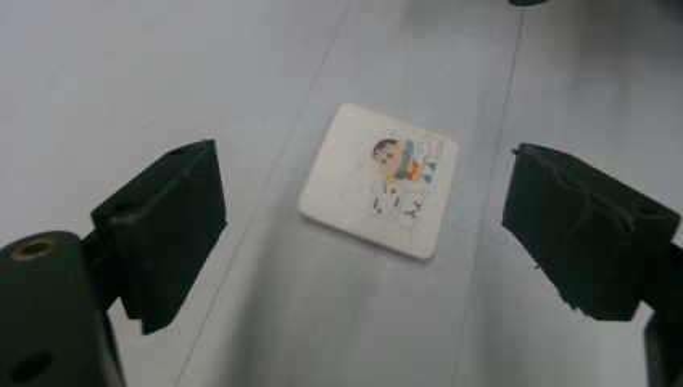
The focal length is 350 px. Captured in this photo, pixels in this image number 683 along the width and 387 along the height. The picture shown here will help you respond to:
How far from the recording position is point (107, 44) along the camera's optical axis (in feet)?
0.545

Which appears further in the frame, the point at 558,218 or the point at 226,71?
the point at 226,71

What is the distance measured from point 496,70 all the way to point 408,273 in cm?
11.9

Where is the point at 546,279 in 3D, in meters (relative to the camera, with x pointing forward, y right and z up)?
(0.144, 0.085, -0.036)

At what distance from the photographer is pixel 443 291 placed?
139 mm

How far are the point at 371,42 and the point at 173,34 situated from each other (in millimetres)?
99

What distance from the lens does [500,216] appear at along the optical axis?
0.501ft

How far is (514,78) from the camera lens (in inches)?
7.15

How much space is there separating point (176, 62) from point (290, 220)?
0.097m

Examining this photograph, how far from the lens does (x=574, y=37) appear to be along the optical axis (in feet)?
0.645

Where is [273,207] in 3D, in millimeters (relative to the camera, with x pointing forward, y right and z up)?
(145, -28, -6)

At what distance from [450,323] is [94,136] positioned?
16.6cm

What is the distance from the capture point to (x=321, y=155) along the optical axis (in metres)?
0.155

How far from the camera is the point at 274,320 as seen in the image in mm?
129

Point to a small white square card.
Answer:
[379,179]

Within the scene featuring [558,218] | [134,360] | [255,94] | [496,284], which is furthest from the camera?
[255,94]

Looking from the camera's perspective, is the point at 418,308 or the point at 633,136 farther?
the point at 633,136

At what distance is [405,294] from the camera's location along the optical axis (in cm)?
13.7
